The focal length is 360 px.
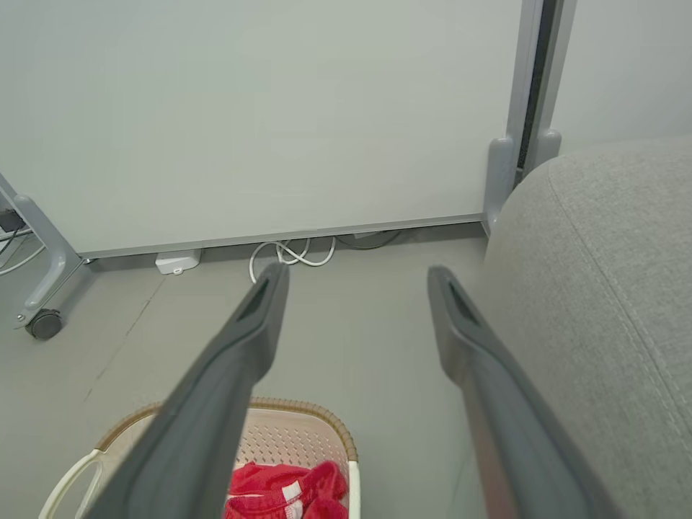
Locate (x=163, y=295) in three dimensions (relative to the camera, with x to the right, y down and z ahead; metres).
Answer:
(-0.404, 0.079, 0.790)

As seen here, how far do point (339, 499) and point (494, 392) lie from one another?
42.3 centimetres

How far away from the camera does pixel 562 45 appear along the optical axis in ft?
1.611

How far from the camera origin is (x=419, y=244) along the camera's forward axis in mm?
786

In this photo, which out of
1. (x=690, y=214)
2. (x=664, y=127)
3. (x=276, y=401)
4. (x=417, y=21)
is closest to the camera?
(x=690, y=214)

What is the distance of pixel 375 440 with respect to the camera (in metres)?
0.491

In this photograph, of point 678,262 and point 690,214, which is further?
point 690,214

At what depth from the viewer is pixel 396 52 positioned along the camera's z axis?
0.514 m

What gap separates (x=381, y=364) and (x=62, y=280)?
2.411 ft

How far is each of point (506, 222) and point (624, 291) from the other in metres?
0.169

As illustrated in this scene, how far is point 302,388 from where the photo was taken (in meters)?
0.571

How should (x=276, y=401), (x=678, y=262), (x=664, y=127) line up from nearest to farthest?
(x=678, y=262), (x=276, y=401), (x=664, y=127)

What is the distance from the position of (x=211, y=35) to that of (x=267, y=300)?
1.875 ft

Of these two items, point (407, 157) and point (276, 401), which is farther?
point (407, 157)

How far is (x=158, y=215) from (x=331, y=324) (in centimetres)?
43.4

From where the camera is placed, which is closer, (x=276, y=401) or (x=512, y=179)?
(x=276, y=401)

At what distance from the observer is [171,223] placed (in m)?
0.756

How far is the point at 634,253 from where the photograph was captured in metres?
0.220

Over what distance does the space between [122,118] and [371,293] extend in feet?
1.783

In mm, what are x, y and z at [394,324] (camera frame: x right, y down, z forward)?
(88, 118, 635)

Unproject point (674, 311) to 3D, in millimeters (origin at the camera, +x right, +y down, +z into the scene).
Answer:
(184, 29, 183)

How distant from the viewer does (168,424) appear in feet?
0.203

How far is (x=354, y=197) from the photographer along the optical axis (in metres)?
0.690
